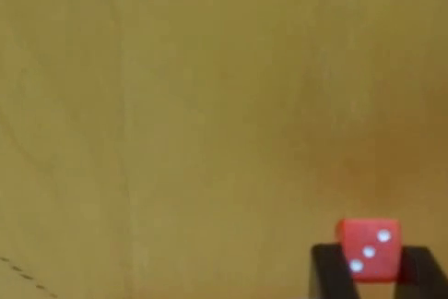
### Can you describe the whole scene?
Most of the view is a plain yellowish-brown surface with a few faint lines and a short row of dark dashes at the lower left. Near the bottom right, a red die is between the two dark fingers of a gripper. The image is somewhat blurry.

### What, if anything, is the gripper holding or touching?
It appears to be holding a red die.

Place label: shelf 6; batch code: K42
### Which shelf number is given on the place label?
Shelf 6

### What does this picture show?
A red die with white dots sits between two dark gripper fingers, against a plain yellowish-brown surface.

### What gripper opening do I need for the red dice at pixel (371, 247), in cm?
1.5 centimeters

